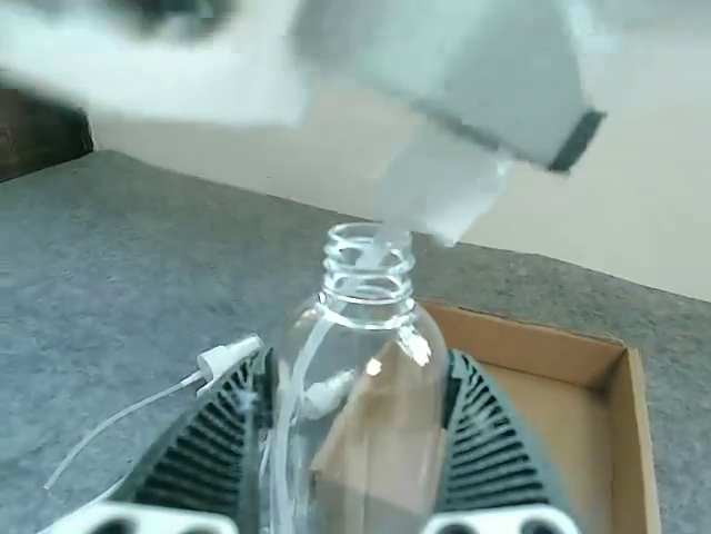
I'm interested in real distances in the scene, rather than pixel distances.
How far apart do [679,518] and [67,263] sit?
0.51 m

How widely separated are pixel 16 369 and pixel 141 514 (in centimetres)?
35.5

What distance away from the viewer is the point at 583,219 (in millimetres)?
447

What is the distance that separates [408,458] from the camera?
113mm

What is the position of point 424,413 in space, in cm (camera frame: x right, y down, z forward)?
(1.3, 3.3, 11.3)

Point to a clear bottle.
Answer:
(360, 435)

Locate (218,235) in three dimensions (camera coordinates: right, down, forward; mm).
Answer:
(-155, -33, 517)

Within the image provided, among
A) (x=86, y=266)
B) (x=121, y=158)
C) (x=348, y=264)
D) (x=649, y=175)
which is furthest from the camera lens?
(x=121, y=158)

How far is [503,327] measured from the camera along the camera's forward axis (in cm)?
34.0

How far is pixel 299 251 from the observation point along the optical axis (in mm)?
490

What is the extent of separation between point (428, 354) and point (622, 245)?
0.40 meters

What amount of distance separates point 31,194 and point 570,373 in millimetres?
616

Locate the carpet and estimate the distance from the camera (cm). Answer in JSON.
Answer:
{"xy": [123, 267], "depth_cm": 46.4}

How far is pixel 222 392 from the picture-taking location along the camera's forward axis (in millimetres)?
100

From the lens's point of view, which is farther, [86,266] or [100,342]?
[86,266]

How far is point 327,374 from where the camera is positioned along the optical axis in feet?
0.35

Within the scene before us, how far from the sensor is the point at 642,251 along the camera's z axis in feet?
1.43

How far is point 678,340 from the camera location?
0.38 meters

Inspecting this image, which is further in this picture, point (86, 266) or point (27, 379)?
point (86, 266)
